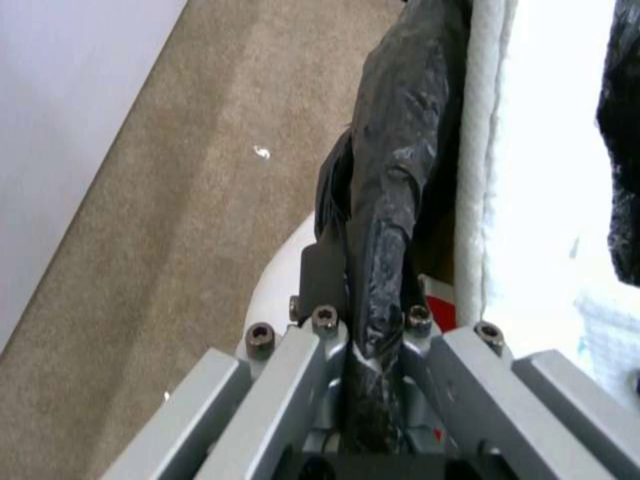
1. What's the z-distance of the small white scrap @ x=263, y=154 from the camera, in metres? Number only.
0.623
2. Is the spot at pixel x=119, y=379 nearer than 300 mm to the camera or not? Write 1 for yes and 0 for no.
0
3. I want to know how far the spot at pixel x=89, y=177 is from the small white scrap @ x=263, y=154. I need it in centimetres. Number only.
28.0
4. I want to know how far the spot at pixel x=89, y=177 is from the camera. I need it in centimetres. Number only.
48.8
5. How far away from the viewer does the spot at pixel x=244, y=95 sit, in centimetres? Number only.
65.5
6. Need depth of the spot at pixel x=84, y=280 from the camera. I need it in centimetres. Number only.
46.5
